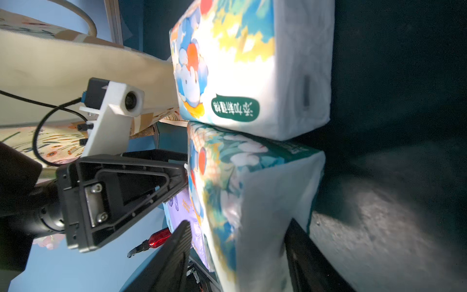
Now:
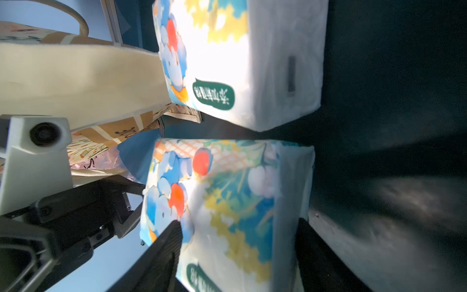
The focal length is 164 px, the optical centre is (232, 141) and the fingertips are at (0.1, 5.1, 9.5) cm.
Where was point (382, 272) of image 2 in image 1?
[379, 276]
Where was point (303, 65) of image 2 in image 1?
[315, 83]
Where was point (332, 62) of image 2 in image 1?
[338, 84]
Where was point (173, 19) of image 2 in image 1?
[196, 43]
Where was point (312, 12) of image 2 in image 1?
[322, 40]
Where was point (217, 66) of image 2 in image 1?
[240, 84]
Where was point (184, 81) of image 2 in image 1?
[201, 97]
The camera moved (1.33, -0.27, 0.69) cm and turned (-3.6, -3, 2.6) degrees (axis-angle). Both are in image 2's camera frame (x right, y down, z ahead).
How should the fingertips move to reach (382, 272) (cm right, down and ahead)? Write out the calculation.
Same point in image 1: (379, 276)
Lens distortion: small
Without the rotation = (379, 276) rotated by (3.6, 3, -2.6) degrees = (393, 259)
Parallax in y = 259 - 272 = -13 px
Pixels from centre = 259 - 141 = 118 px
Depth = (focal length · move down - pixels from centre · move ahead) / parallax = (164 · (-0.27) - 118 · 0.69) / (-13) = (-44.28 - 81.42) / (-13) = -125.7 / (-13) = 9.7 cm
Right of the camera ≈ 8.9 cm
Down from the camera ≈ 7.3 cm
From the fingertips = (right, down, depth) - fingertips = (8.9, 7.3, 9.7) - (0.1, 5.1, 9.5) = (8.8, 2.2, 0.2) cm
Between the fingers? no
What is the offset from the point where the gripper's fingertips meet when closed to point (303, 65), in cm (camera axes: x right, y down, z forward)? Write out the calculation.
Same point in image 1: (315, 83)
Lens distortion: small
Without the rotation = (315, 83) rotated by (3.6, 3, -2.6) degrees = (325, 65)
Parallax in x = 325 - 303 = 22 px
Pixels from centre = 325 - 232 = 93 px
Depth = (focal length · move right - pixels from centre · move ahead) / parallax = (164 · 1.33 - 93 · 0.69) / 22 = (218.12 - 64.17) / 22 = 153.95 / 22 = 7.0 cm
Right of the camera ≈ 3.0 cm
Down from the camera ≈ -3.0 cm
From the fingertips = (right, down, depth) - fingertips = (3.0, -3.0, 7.0) - (0.1, 5.1, 9.5) = (2.9, -8.1, -2.5) cm
Between the fingers? no
